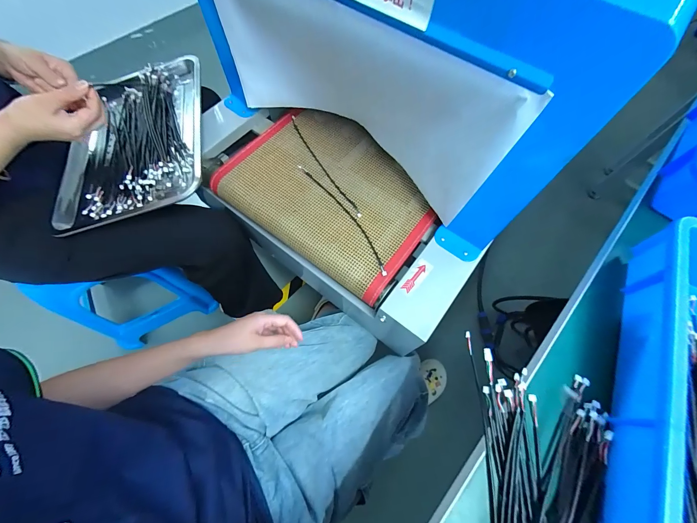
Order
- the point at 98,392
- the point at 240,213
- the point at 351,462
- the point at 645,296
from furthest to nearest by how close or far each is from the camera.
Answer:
the point at 240,213, the point at 351,462, the point at 98,392, the point at 645,296

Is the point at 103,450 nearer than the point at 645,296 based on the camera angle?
Yes

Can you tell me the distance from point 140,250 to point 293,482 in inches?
20.31

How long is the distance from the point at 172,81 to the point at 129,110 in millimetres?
116

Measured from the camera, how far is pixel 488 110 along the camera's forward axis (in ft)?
1.097

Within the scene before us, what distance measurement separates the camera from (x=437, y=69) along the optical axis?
1.085ft

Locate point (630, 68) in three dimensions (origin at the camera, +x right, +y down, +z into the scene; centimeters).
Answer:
(22.5, -15.4, 23.6)

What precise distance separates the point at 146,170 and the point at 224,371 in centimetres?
39.2

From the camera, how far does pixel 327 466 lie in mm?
429

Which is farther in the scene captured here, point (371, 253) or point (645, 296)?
point (371, 253)

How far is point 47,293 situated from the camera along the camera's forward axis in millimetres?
729

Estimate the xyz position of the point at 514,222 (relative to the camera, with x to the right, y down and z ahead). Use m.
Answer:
(0.625, -0.145, 1.107)

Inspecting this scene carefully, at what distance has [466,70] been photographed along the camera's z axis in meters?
0.307

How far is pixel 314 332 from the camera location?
591 mm

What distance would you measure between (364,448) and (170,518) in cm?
27.3

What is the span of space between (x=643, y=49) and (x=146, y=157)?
0.708m

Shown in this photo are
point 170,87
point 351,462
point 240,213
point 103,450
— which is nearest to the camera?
point 103,450

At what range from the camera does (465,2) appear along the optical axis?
26.0 cm

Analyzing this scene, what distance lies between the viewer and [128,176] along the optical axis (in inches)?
20.83

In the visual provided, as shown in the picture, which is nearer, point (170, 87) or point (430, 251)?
point (430, 251)

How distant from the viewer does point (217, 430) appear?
16.22 inches

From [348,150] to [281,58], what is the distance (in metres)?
0.193

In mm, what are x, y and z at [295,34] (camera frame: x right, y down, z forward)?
(-80, -340, 443)
